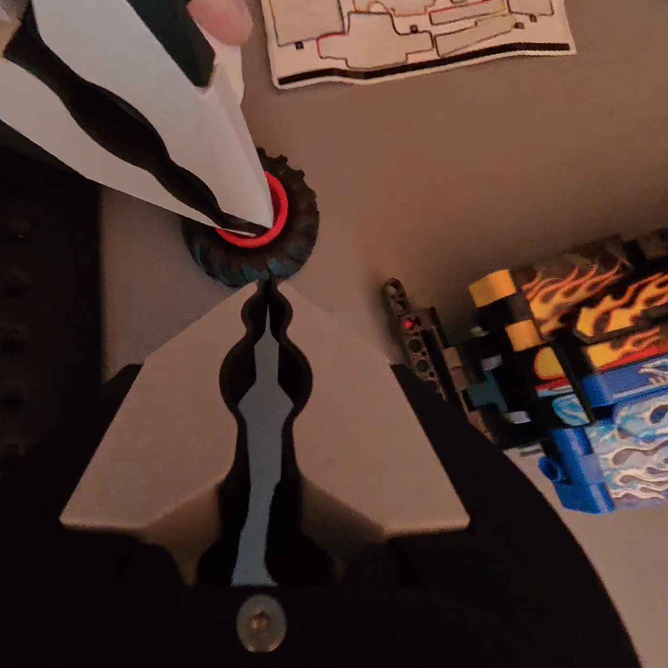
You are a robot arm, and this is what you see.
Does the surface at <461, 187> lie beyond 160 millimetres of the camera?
yes

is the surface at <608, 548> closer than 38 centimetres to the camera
yes

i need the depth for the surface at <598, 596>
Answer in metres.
approximately 0.06 metres

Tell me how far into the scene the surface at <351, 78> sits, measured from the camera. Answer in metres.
approximately 0.20 metres

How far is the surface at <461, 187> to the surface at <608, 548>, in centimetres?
approximately 15 centimetres

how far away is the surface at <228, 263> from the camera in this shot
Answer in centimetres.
approximately 16 centimetres

